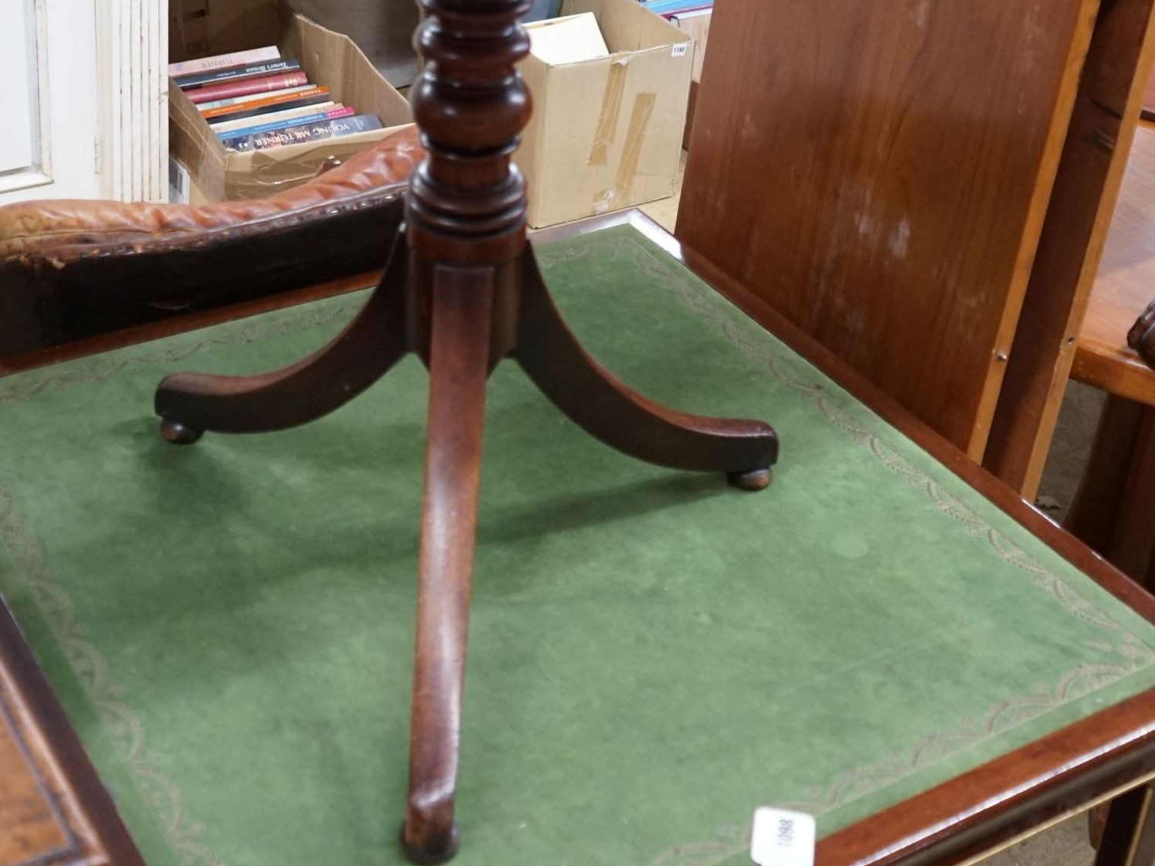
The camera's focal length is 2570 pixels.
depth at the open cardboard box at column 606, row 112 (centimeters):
383
